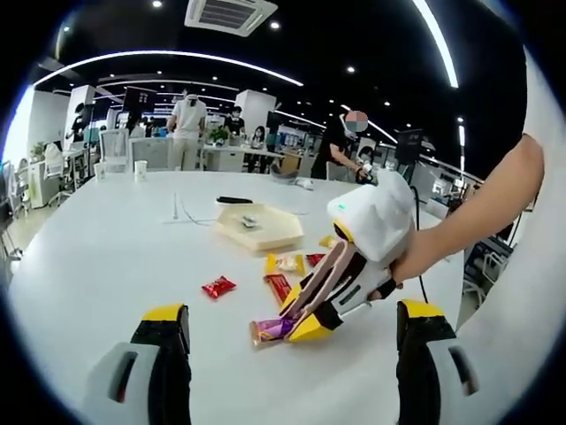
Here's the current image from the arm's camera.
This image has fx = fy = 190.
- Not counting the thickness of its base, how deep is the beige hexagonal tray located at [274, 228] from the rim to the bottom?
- 24 mm
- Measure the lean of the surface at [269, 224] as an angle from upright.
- 88 deg
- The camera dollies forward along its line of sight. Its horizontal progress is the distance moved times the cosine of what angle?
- 20 deg
